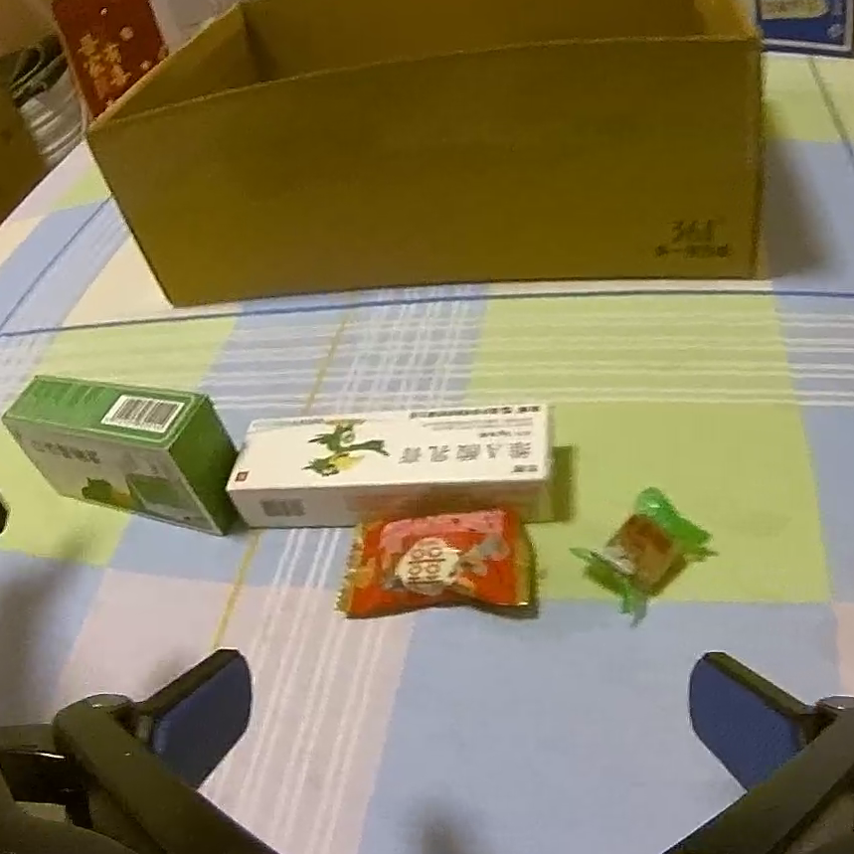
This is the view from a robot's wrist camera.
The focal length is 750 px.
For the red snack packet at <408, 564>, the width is 3.2 cm.
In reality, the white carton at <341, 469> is 4.2 cm wide.
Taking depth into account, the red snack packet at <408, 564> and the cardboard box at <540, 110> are 20.1 cm apart.
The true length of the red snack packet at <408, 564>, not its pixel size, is 6.9 cm.
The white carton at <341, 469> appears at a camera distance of 28.2 cm.
